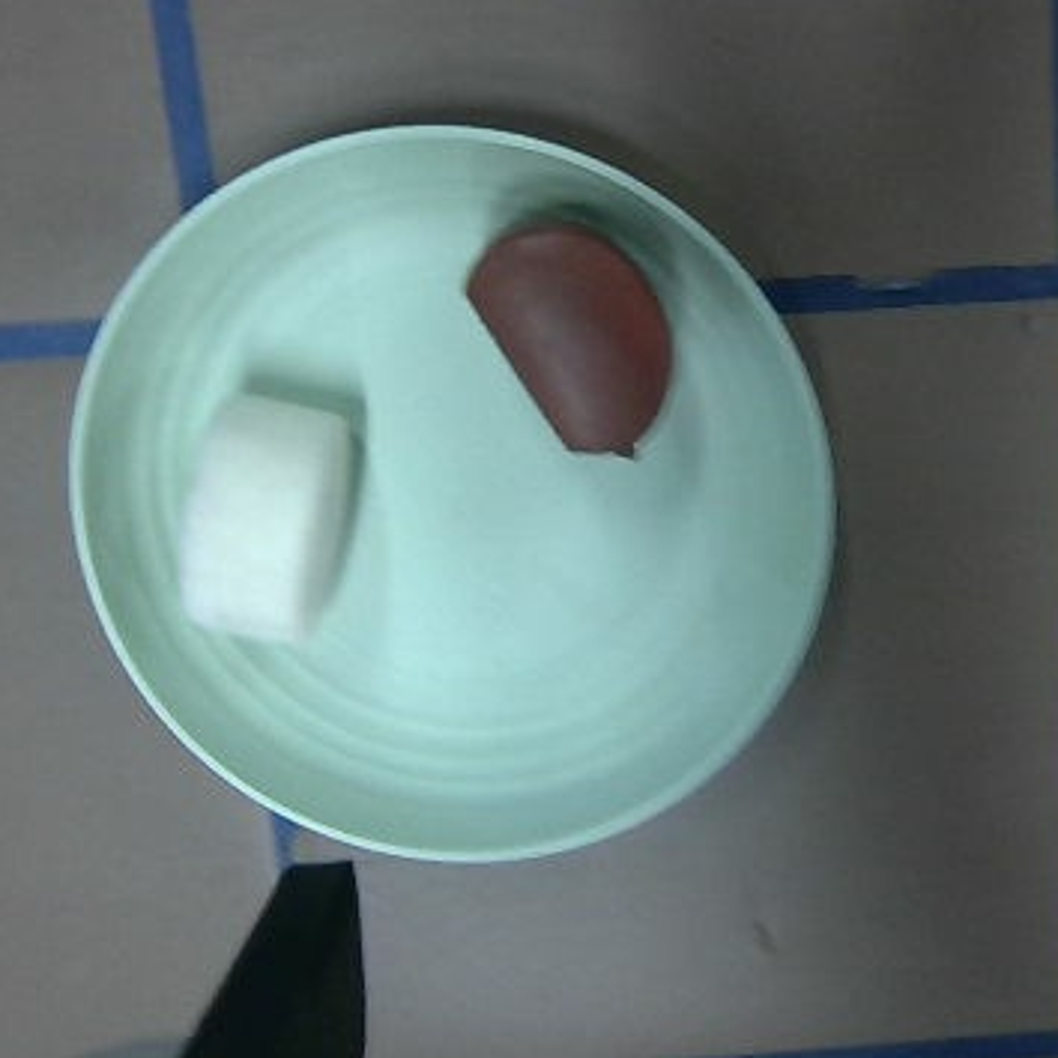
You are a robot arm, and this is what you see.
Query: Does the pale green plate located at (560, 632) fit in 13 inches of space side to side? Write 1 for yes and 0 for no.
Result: 1
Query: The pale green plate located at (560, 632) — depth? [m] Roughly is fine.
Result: 0.40
